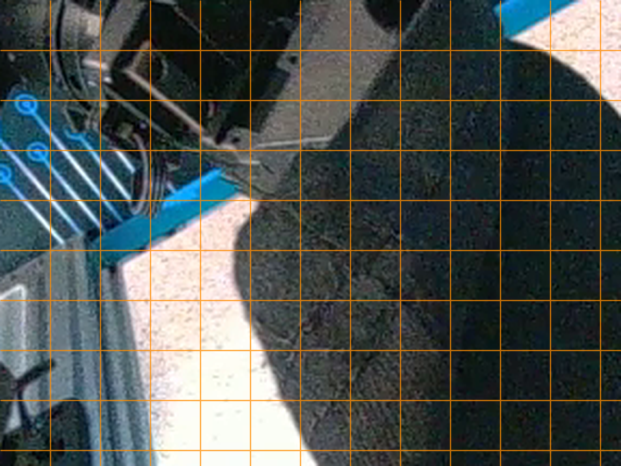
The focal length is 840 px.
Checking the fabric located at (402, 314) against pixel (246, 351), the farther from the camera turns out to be pixel (246, 351).
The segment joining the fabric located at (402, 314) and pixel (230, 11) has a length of 13.9cm.
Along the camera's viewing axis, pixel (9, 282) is 76.9cm out.
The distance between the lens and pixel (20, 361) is 67.2cm.
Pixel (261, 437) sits 50.1cm from the camera.
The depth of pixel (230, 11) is 21.7cm.
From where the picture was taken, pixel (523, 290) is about 13.2cm away.
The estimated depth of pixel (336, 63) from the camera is 20.2cm.
